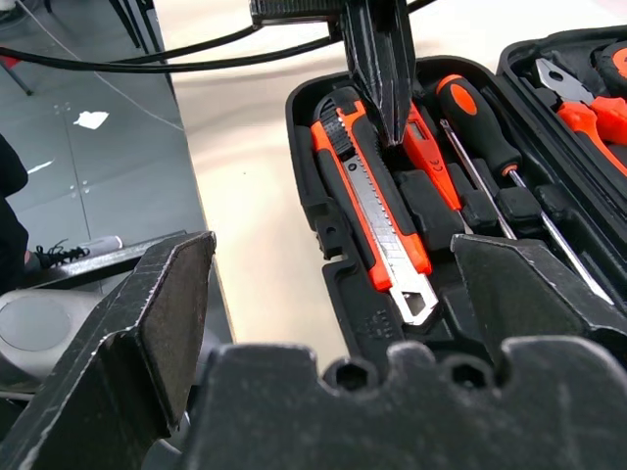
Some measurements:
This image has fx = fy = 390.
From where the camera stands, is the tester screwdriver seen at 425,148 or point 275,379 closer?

point 275,379

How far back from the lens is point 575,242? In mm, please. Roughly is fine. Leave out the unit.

195

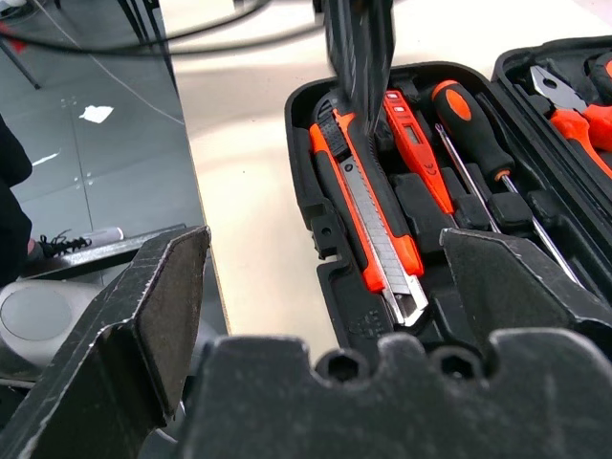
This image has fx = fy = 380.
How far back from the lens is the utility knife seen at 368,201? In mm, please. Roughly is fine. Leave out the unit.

206

